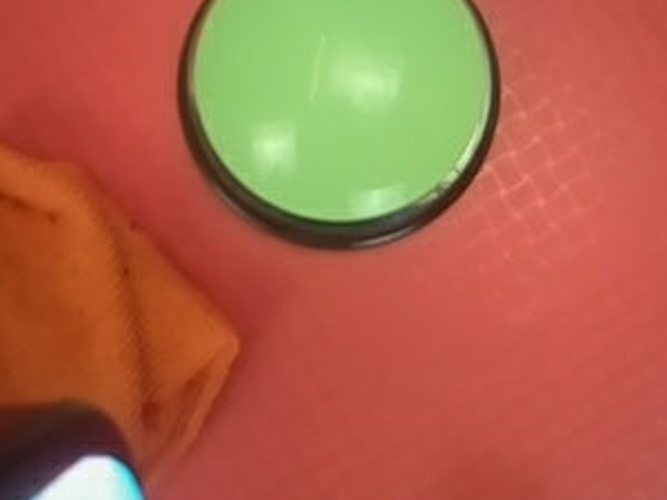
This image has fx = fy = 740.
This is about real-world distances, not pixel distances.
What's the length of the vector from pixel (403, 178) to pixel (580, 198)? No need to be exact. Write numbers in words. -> seven centimetres
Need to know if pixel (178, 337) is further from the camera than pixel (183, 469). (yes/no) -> no
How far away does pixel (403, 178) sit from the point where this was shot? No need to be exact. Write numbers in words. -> eighteen centimetres
